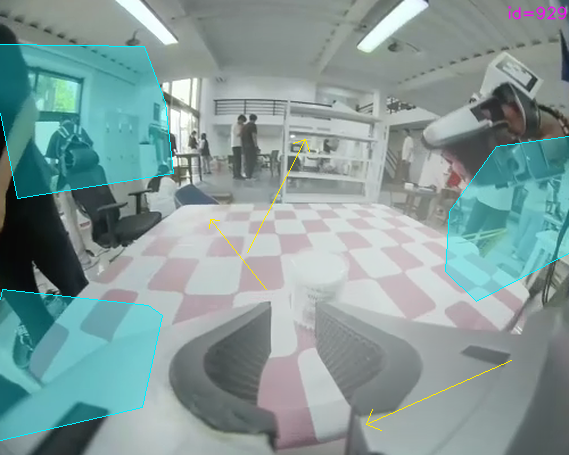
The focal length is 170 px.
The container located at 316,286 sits 0.14 metres from the camera.
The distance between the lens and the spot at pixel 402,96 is 2.92 metres.
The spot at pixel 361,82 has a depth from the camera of 2.80 metres.
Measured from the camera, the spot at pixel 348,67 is 2.51 metres away.
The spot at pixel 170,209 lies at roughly 1.98 metres from the camera.
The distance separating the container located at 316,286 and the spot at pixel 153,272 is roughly 0.26 metres.
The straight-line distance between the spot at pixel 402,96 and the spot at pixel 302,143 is 2.92 metres.
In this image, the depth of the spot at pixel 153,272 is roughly 0.24 metres.
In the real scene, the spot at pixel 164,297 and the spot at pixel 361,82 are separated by 4.51 metres, point to point.
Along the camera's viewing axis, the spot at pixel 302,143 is 2.97 metres out.
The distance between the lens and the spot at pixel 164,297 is 0.20 metres.
